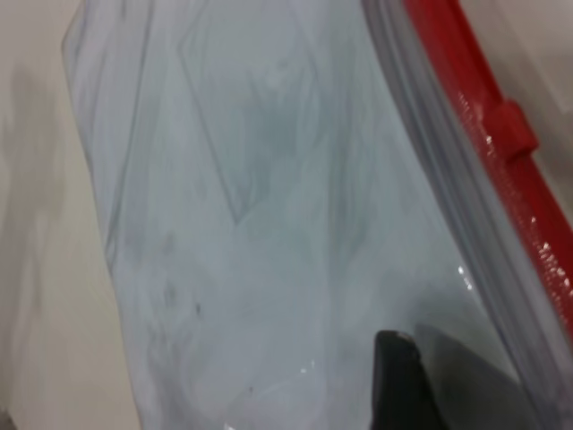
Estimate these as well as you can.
sensor-to-point at column 28, row 371 distance: 40.3 centimeters
sensor-to-point at column 113, row 381 distance: 29.8 centimeters
sensor-to-point at column 64, row 113 distance: 34.6 centimeters
sensor-to-point at column 65, row 225 distance: 34.8 centimeters
sensor-to-point at column 393, row 384 distance: 9.7 centimeters
sensor-to-point at column 485, row 92 distance: 12.3 centimeters
